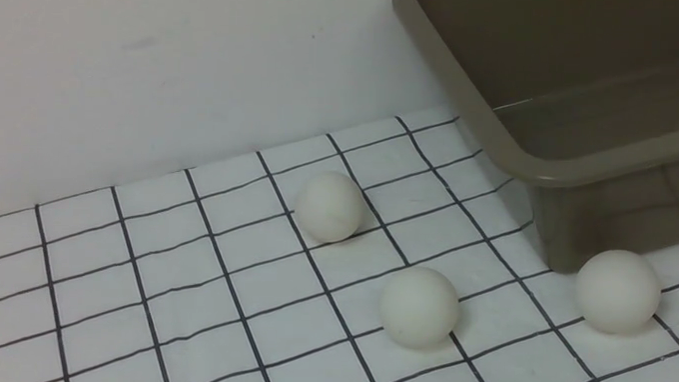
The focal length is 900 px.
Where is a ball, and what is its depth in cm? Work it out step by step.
Pixel: (618, 286)
Endpoints: (575, 292), (660, 292)
Size in the image = 660 - 575 = 85 px
True size ≈ 4.0 cm
Distance = focal length × true size / size in the image = 900 × 4.0 / 85 = 42.4 cm
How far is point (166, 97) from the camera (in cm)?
55.3
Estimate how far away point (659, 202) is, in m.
0.44
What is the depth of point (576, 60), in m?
0.60
